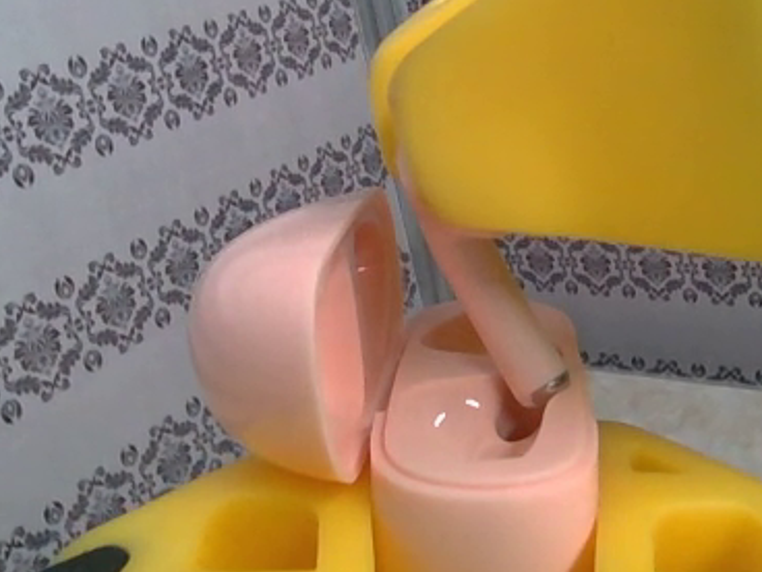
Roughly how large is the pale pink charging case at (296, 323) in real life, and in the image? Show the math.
Real span ≈ 2.5 cm
Edges: (296, 210), (296, 471)
Apparent span = 471 − 210 = 261 px
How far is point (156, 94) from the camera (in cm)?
59.5
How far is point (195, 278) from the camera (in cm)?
62.2
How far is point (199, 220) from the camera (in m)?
0.627
